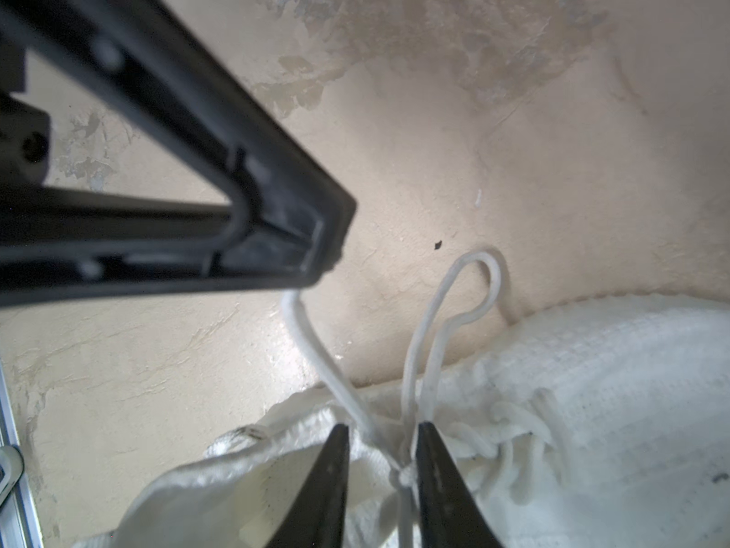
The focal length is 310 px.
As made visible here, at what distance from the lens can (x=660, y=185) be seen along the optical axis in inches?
5.58

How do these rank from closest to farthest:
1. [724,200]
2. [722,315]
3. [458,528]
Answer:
[458,528]
[722,315]
[724,200]

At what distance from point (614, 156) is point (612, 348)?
0.10m

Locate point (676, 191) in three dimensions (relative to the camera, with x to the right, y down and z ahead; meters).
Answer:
(0.151, -0.038, 0.139)

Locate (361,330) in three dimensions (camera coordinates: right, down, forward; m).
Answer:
(-0.001, 0.031, 0.181)

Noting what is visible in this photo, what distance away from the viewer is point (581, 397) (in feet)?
0.37

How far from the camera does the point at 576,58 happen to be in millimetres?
159

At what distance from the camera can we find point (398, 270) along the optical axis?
17.8 centimetres

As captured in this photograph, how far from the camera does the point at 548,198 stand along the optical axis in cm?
15.7

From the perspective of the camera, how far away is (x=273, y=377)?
19.6cm

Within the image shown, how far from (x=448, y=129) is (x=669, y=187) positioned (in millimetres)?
113

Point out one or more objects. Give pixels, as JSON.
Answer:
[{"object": "knot", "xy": [402, 473]}]

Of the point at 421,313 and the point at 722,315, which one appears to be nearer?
the point at 722,315

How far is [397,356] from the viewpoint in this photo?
174mm

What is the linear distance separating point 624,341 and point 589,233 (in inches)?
2.31

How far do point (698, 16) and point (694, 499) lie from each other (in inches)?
8.14

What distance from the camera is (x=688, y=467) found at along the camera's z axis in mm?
104

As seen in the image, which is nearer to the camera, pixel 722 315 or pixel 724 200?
pixel 722 315
